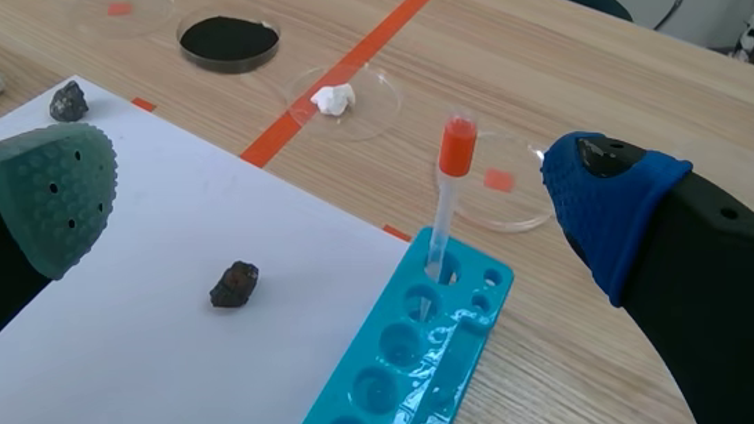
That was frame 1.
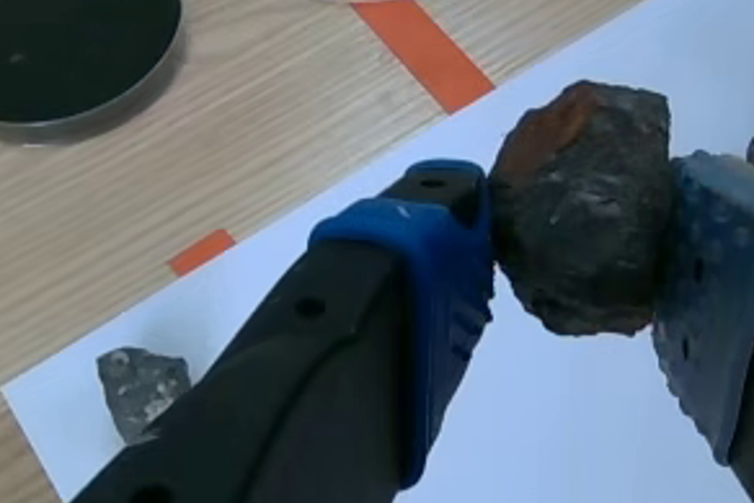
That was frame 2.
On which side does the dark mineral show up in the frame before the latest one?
Left.
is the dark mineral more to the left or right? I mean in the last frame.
Right.
